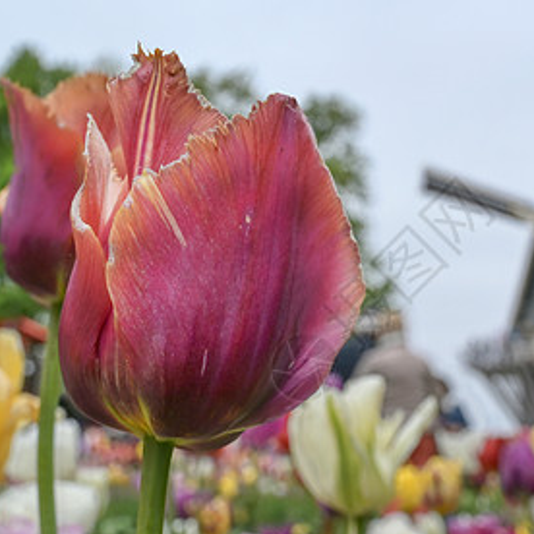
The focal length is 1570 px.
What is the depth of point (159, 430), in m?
0.47
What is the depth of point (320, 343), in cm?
47.5
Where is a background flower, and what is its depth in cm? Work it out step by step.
Position in the image: (353, 445)
Edge pixels: (310, 492), (428, 397)
Size in the image = √((428 − 310)² + (492 − 397)²) = 151 px
Physical size ≈ 7.2 cm
Distance from the camera = focal length × physical size ÷ size in the image = 1570 × 7.2 ÷ 151 = 74.9 cm
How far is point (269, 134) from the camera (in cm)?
46.5
